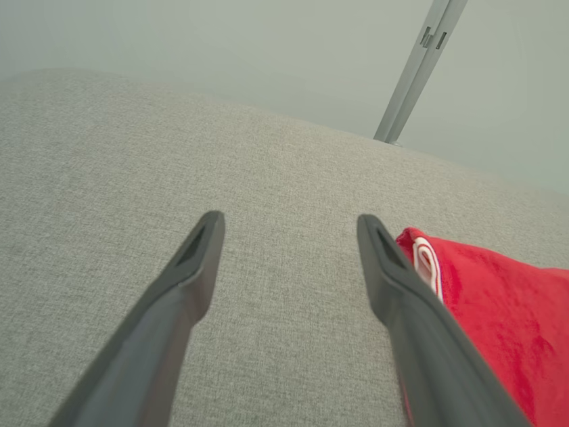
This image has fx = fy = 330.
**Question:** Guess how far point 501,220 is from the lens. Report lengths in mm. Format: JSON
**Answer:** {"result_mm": 355}

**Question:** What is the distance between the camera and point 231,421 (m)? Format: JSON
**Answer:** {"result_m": 0.160}

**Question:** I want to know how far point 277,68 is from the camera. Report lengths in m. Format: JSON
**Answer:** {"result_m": 0.692}

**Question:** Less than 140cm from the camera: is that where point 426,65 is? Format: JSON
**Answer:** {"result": true}

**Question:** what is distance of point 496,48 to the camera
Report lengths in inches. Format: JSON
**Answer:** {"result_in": 26.3}

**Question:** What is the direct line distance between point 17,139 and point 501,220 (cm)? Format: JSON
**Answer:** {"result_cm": 47.4}

